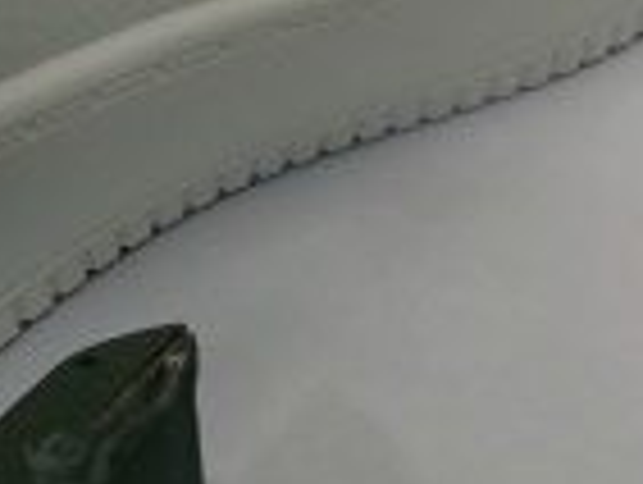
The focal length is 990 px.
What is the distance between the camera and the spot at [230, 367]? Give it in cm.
The camera is 12 centimeters from the spot at [230, 367].
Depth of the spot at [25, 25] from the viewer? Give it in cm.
The depth is 10 centimeters.
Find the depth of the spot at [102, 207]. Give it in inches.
About 5 inches.
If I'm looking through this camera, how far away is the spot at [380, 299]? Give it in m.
Roughly 0.12 meters.
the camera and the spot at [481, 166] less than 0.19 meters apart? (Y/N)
Y
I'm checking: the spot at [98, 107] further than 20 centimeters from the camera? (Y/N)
N
